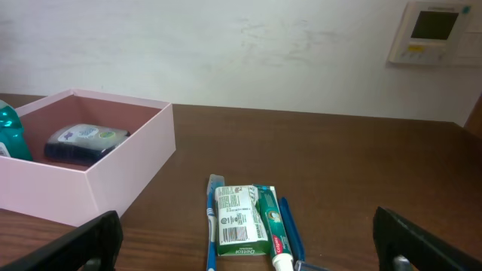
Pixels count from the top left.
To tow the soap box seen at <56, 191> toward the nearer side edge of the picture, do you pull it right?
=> No
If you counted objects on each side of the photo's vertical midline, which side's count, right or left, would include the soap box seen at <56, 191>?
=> Left
